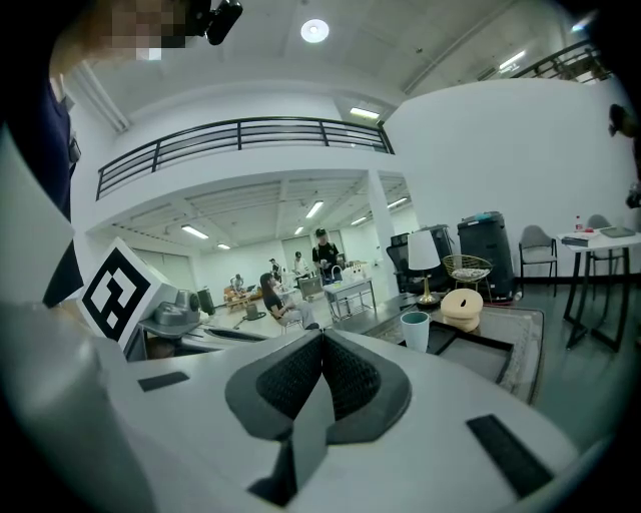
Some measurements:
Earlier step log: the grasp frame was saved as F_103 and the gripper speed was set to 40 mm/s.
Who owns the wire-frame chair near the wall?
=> I can't tell from the photo who owns it.
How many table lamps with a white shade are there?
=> One
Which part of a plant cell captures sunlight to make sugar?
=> The chloroplast
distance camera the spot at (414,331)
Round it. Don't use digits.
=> Thirty-five centimetres.
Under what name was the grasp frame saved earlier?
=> The grasp frame was saved as F_103.
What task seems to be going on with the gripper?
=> A gripper with dark textured fingers seems to be held ready near some household items, perhaps to pick one up.
